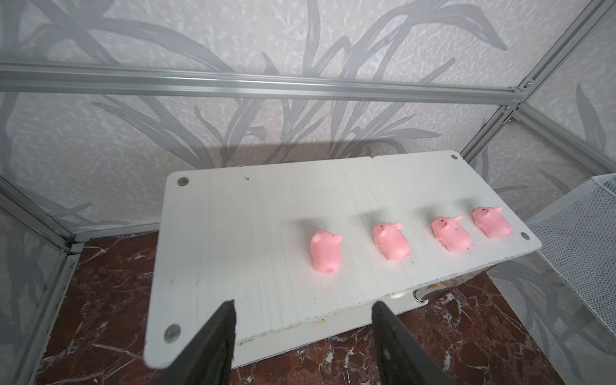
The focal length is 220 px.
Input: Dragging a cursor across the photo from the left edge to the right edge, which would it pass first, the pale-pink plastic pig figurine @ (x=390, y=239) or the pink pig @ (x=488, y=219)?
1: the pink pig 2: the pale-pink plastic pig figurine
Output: 2
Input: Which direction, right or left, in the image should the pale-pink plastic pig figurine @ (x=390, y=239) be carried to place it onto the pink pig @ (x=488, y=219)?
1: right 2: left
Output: 1
